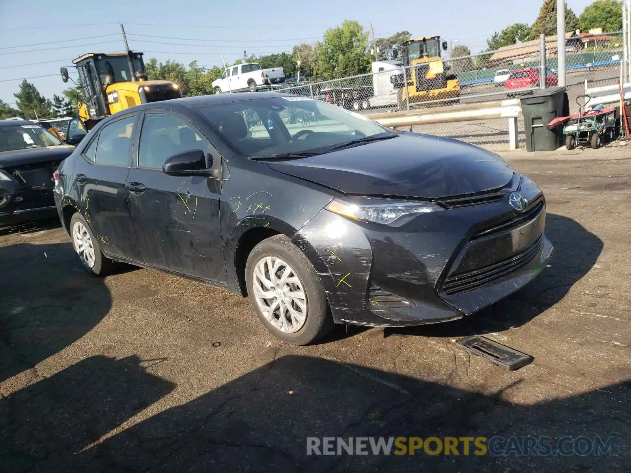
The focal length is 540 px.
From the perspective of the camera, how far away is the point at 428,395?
289cm

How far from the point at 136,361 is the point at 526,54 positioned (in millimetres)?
13874

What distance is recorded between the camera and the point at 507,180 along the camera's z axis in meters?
3.59

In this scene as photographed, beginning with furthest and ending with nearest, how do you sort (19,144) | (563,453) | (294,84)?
1. (294,84)
2. (19,144)
3. (563,453)

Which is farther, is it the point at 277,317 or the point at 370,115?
the point at 370,115

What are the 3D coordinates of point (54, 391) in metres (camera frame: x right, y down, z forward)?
(-1.71, 1.01, 3.54)

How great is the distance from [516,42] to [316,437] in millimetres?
70814

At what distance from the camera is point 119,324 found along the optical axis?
4559 millimetres

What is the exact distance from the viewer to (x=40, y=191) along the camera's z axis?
8.42 m

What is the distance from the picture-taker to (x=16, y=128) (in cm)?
970

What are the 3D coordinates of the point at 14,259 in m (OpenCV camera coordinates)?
(-3.98, 0.30, 7.16)

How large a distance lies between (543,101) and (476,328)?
24.7 feet

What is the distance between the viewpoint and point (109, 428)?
3031 mm

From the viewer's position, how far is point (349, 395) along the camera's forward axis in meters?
3.01

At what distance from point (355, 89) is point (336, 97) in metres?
0.66

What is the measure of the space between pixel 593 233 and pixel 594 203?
3.84 feet

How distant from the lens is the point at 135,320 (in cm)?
460

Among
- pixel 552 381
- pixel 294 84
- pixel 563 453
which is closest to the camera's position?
pixel 563 453

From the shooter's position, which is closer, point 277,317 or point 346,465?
point 346,465

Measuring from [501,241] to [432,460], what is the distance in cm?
144

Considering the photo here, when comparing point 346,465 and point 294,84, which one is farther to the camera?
point 294,84

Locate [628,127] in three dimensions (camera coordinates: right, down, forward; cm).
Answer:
(580, -201, 1002)

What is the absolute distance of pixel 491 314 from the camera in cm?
375
